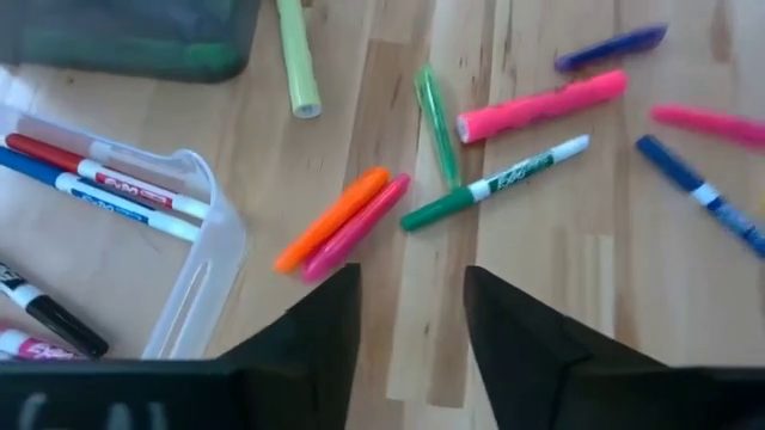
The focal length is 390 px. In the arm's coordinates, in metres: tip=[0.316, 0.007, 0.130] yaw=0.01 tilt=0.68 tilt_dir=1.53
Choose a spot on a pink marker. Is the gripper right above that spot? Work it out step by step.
Pink marker: at (359, 227)
Going straight down, the gripper lands at: (394, 321)
Error right in the image: about -0.021 m
Error up in the image: about 0.053 m
Image right, in the arm's axes = (cos(yaw), sin(yaw)) = (cos(0.01), sin(0.01)) = (1.000, 0.010)
Image up, in the arm's axes = (-sin(yaw), cos(yaw)) = (-0.010, 1.000)
Move = error right * image right + error up * image up = -0.021 * (1.000, 0.010) + 0.053 * (-0.010, 1.000) = (-0.022, 0.053) m
Target = tip + move = (0.316, 0.007) + (-0.022, 0.053) = (0.294, 0.060) m
Distance to move = sqrt((-0.022)^2 + 0.053^2) = 0.057 m
Lined up (within 0.02 m)? 0.057 >= 0.02, so no
